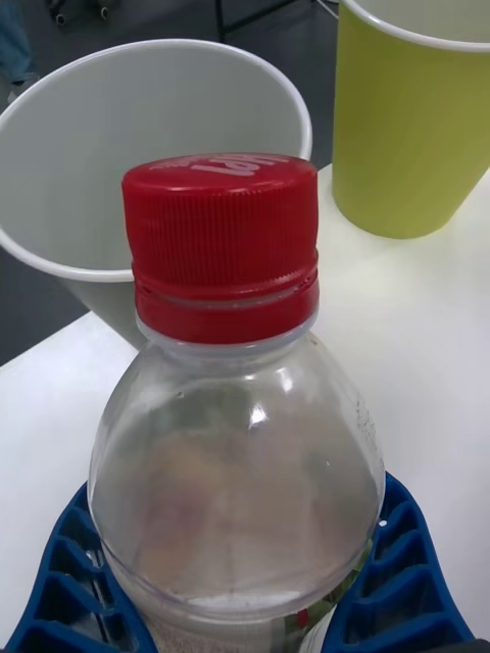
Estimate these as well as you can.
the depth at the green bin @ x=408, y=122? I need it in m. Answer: 0.333 m
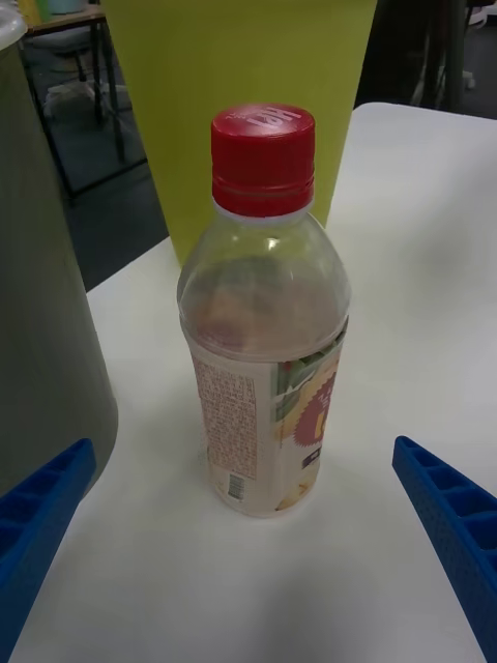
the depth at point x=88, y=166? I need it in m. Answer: 2.264 m
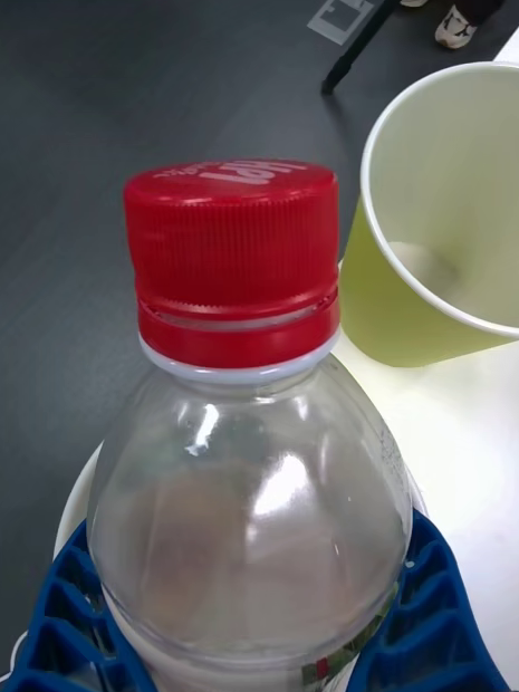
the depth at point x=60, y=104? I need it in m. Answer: 1.443 m
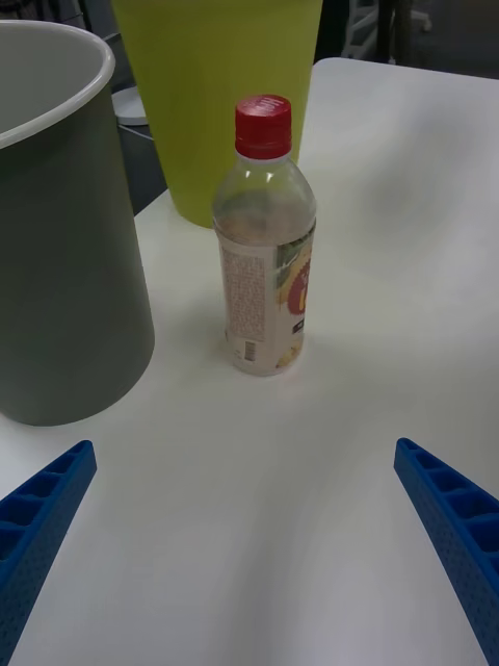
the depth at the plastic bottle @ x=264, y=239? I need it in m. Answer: 0.247 m
